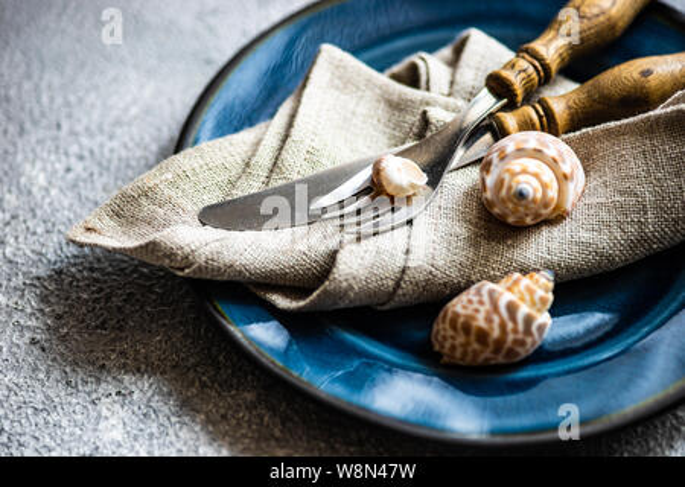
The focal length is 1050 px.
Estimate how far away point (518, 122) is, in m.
0.449
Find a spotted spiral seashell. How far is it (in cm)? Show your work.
Position in the image: (495, 320)
Edges: (434, 349), (551, 292)
Span in pixels = sqrt((551 - 434)^2 + (349 - 292)^2) = 130 px
True span: about 4.9 cm
Depth = focal length * true span / span in pixels = 1050 * 4.9 / 130 = 39.6 cm
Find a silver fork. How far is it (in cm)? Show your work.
Position in the image: (422, 154)
Edges: (320, 218), (506, 102)
Span in pixels = sqrt((506 - 320)^2 + (218 - 102)^2) = 219 px
True span: about 9.2 cm
Depth = focal length * true span / span in pixels = 1050 * 9.2 / 219 = 44.1 cm
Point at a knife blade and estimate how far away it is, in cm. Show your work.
Position in the image: (285, 200)
Edges: (204, 224), (407, 146)
Span in pixels = sqrt((407 - 204)^2 + (224 - 146)^2) = 217 px
True span: about 9.1 cm
Depth = focal length * true span / span in pixels = 1050 * 9.1 / 217 = 44.0 cm
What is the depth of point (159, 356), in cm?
43.2
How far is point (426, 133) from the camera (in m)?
0.462
